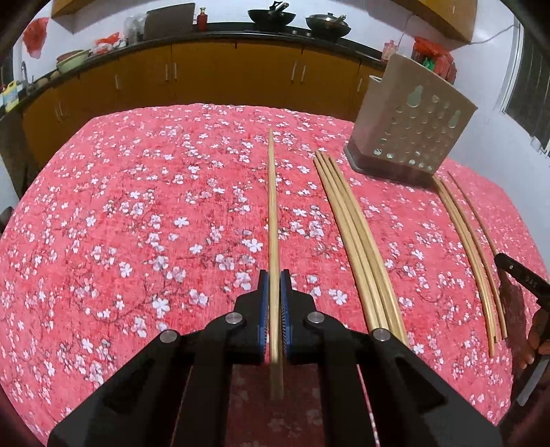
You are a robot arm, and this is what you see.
Query: Give the 3D distance separating the spot at (264, 126) and the spot at (184, 92).
Result: 114.9 centimetres.
Query: Give the 3D distance separating the spot at (356, 69) and the spot at (395, 121).
Result: 124.5 centimetres.
Query: Give the 3D distance separating the spot at (153, 259) and the spot at (233, 160).
Result: 12.4 centimetres.
Query: is the spot at (395, 121) closer than 10 centimetres to the camera
Write 1 for yes and 0 for no.
Result: 0
Query: In this photo, does the spot at (264, 126) lie less than 11 centimetres from the point the shot was taken from? Write 1 for yes and 0 for no.
Result: 0
Query: please estimate depth for the spot at (184, 92)
Result: 103.0 centimetres.
